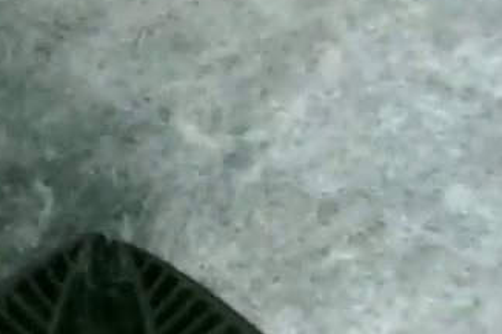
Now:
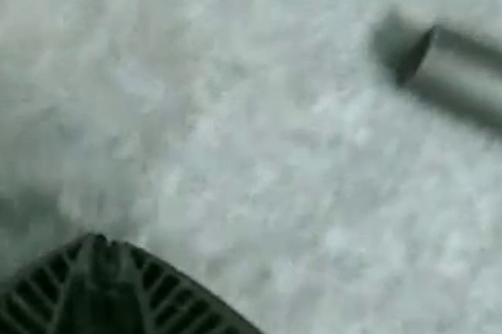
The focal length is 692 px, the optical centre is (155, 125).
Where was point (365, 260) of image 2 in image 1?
[487, 223]
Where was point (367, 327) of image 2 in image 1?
[477, 295]
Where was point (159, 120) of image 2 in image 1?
[279, 43]
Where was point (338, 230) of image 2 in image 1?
[461, 187]
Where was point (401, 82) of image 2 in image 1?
out of view
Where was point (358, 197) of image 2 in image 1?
[487, 156]
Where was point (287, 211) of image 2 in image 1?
[407, 161]
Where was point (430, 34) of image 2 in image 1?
out of view
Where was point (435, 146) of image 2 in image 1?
out of view
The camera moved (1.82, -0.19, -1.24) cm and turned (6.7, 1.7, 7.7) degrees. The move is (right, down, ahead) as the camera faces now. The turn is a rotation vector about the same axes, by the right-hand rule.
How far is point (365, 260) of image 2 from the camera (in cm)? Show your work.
In image 1: (487, 223)
Lens distortion: small
Corrected for the turn = (487, 223) rotated by (-6.7, -1.7, -7.7) degrees = (484, 260)
Parallax in x = 484 − 365 = 119 px
Pixels from centre = 484 − 155 = 329 px
Depth = (focal length × move right − pixels from centre × move ahead) ÷ parallax = (692 × 1.82 − 329 × (-1.24)) ÷ 119 = (1259.44 − (-407.96)) ÷ 119 = 1667.4 ÷ 119 = 14.0 cm
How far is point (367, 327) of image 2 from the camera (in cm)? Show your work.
In image 1: (477, 295)
Lens distortion: small
Corrected for the turn = (477, 295) rotated by (-6.7, -1.7, -7.7) degrees = (488, 335)
Parallax in x = 488 − 367 = 121 px
Pixels from centre = 488 − 155 = 333 px
Depth = (focal length × move right − pixels from centre × move ahead) ÷ parallax = (692 × 1.82 − 333 × (-1.24)) ÷ 121 = (1259.44 − (-412.92)) ÷ 121 = 1672.36 ÷ 121 = 13.8 cm
